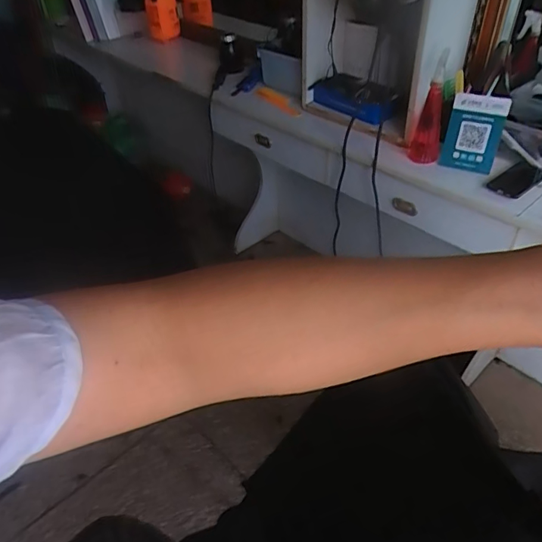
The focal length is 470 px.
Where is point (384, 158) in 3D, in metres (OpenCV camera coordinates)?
(0.287, -0.284, 1.197)

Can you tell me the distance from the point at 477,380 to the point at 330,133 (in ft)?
3.08

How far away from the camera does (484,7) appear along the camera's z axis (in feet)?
3.72

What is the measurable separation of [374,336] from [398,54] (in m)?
1.19

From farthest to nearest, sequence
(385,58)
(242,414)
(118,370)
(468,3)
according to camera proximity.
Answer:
(242,414), (385,58), (468,3), (118,370)

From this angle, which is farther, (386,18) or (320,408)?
(386,18)

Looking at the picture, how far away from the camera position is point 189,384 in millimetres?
245

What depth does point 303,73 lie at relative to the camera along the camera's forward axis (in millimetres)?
1339

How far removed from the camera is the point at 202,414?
1.46 m

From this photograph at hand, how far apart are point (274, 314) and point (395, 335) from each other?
0.06m

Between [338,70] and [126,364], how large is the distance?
135.0 cm

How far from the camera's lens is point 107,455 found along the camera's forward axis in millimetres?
1403

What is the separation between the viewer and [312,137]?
1.44 m

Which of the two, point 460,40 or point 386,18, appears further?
point 386,18

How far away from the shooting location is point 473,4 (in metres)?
1.07

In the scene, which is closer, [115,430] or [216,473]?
[115,430]

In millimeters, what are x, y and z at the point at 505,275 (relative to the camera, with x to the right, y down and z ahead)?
(107, 2, 215)

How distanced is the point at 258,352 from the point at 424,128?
106.1 cm

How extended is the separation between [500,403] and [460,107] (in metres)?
0.91

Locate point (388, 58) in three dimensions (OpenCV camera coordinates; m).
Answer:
(0.307, -0.558, 1.239)

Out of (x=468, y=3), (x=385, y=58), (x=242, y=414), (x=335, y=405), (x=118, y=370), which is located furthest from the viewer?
(x=242, y=414)

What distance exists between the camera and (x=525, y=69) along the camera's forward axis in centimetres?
130.9

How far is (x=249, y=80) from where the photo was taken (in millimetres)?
1618
